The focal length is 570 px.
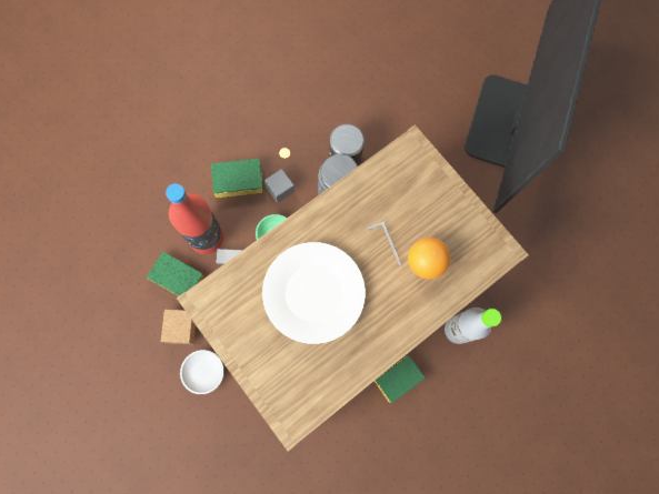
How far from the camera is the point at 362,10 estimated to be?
1394 mm

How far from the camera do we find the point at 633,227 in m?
1.28

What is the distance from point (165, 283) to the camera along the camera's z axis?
119.0 centimetres

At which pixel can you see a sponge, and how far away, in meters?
(173,274), 1.195 meters

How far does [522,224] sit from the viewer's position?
127.7 cm

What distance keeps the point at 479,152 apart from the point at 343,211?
486 mm

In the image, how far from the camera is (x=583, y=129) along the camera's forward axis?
1.34 metres

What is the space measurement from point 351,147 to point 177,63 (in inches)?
19.30

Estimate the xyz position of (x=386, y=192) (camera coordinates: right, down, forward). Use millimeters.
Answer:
(98, -95, 984)

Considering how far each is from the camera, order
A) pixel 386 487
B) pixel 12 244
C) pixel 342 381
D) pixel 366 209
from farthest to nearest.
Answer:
1. pixel 12 244
2. pixel 386 487
3. pixel 366 209
4. pixel 342 381

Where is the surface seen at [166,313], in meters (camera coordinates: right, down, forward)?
(-0.334, 0.136, 1.156)

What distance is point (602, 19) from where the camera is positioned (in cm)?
141.2

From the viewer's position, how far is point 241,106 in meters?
1.32

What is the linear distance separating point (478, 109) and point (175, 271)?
785 mm

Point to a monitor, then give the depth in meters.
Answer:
[541, 94], 1.088 meters

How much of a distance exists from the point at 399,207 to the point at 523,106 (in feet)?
1.45

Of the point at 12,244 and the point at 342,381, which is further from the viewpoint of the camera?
the point at 12,244

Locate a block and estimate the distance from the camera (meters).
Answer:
(279, 185), 1.229 meters

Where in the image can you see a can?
[347,142]

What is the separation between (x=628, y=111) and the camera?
135.4cm

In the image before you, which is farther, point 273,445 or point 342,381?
point 273,445
